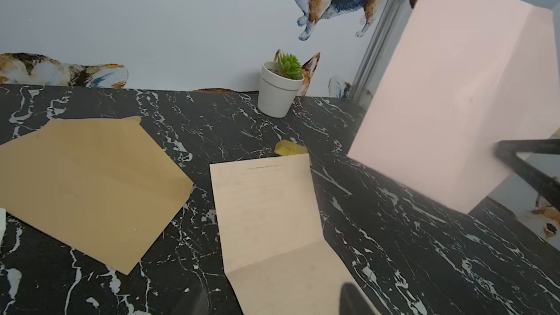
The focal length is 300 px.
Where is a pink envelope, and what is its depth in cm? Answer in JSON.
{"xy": [468, 91], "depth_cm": 26.7}
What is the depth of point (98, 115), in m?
0.45
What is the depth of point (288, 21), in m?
0.68
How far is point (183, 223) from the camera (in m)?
0.33
